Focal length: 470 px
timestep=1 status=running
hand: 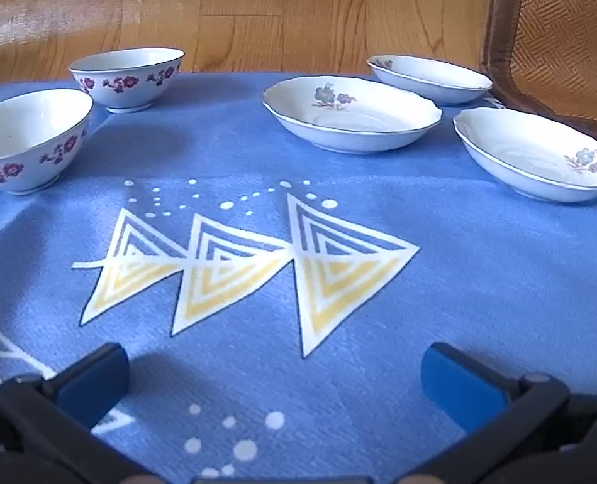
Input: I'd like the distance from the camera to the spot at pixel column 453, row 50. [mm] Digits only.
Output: 470
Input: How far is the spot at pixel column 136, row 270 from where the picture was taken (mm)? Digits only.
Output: 183
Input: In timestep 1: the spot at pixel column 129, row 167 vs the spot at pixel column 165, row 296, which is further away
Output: spot at pixel column 129, row 167
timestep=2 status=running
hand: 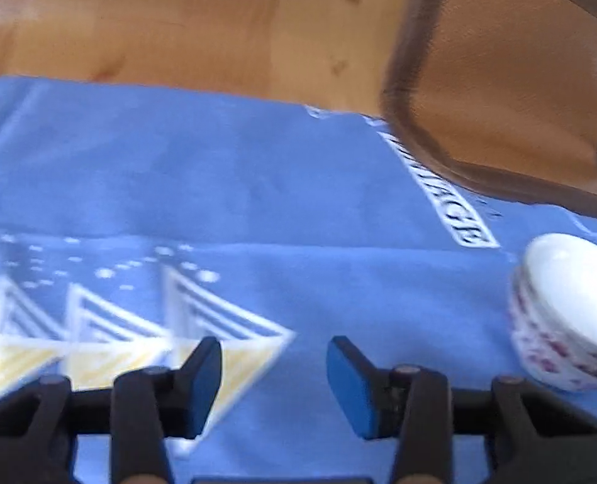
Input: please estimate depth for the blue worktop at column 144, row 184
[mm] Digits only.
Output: 272
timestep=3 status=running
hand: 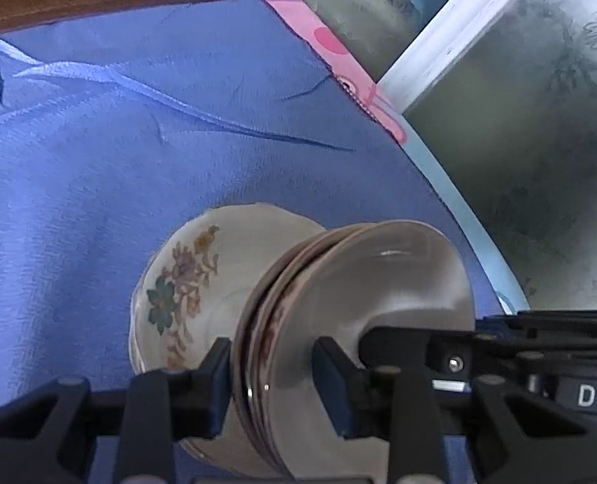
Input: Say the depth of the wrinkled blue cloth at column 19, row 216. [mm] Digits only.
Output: 178
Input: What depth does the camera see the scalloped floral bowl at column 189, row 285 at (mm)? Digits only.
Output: 183
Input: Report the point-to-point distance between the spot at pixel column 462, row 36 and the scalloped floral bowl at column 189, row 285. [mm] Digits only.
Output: 337
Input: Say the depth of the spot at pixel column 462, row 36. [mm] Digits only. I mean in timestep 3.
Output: 375
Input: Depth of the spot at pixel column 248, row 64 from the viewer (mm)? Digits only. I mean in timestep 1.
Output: 442
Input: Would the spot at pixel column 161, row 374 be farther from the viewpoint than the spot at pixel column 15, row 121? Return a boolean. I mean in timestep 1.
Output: False
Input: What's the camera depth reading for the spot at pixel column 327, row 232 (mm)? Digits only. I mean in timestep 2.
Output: 281
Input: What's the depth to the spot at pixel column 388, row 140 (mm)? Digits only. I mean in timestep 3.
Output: 328
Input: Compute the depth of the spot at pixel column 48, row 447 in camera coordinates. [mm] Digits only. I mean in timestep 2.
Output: 64
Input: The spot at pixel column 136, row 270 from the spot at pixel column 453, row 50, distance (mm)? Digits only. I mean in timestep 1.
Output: 435
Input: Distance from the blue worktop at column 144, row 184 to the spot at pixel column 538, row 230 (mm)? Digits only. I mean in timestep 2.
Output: 298
